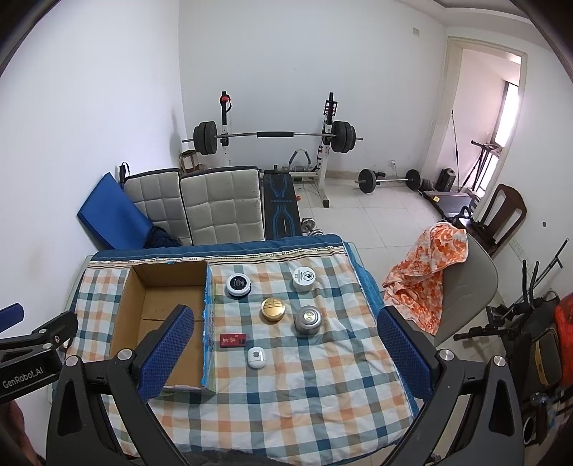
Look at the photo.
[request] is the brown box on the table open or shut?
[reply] open at the top
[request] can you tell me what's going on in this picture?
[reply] a gripper is reaching over a table with a checked cloth, a brown box and a few small round items, with chairs and weightlifting gear around the room.
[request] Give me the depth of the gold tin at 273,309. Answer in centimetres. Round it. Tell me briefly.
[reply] Its depth is about 62 cm.
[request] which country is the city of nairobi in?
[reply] kenya
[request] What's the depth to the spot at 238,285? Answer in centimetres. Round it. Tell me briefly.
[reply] That's 67 cm.
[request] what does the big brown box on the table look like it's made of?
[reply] it looks like it's made of cardboard.
